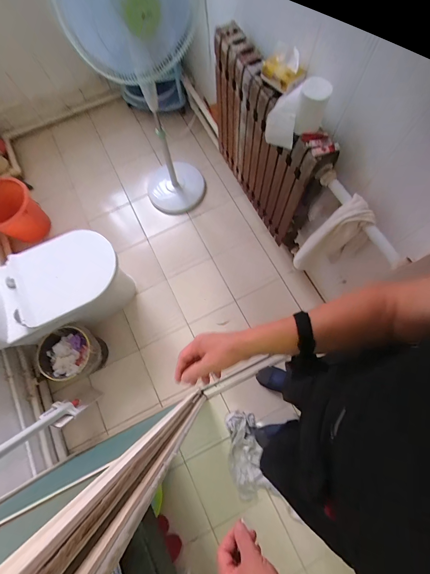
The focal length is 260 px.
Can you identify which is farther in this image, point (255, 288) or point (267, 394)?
point (255, 288)

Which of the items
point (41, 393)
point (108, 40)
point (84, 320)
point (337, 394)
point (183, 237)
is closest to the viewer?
point (337, 394)

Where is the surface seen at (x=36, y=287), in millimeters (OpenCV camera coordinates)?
(-789, 2, 1147)

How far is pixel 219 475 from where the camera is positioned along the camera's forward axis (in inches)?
48.69

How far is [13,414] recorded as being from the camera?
107.4 cm

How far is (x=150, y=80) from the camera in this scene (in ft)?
3.313

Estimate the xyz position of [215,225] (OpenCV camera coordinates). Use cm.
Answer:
(0.1, -38.4, 161.4)

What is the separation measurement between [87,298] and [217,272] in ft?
2.440

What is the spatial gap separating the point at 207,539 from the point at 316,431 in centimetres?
114.1

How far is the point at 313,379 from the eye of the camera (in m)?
0.455

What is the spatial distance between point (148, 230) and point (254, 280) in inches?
45.22

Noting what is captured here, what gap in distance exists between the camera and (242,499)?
1191mm

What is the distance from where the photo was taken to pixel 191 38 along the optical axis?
126.7 centimetres

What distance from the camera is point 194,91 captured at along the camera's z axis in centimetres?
170.0

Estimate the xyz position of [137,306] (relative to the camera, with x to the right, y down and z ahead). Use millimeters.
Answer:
(-446, 110, 1503)

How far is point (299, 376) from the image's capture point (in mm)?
464

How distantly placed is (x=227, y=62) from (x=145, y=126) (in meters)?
1.066

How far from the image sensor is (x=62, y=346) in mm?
1228

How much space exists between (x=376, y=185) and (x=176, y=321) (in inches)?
44.22

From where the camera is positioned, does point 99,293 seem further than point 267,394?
No

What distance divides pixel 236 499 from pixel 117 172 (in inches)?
86.10

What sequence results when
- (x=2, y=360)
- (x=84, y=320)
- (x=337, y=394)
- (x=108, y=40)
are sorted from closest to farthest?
1. (x=337, y=394)
2. (x=108, y=40)
3. (x=2, y=360)
4. (x=84, y=320)

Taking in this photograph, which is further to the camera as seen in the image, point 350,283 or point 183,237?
point 183,237
